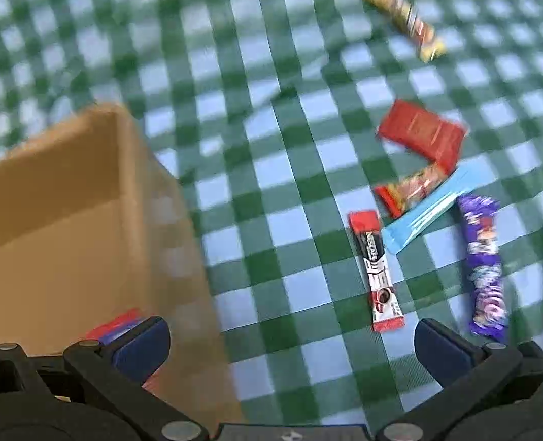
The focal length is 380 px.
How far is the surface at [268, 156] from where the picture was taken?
34.2 centimetres.
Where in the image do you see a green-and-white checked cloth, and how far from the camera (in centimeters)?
[255, 43], 38.5 centimetres
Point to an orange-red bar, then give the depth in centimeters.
[412, 188], 29.4 centimetres
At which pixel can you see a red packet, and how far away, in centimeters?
[422, 131], 31.9 centimetres
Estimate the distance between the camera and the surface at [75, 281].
29.5 centimetres.
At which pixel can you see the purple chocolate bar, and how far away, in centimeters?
[483, 266], 24.5 centimetres
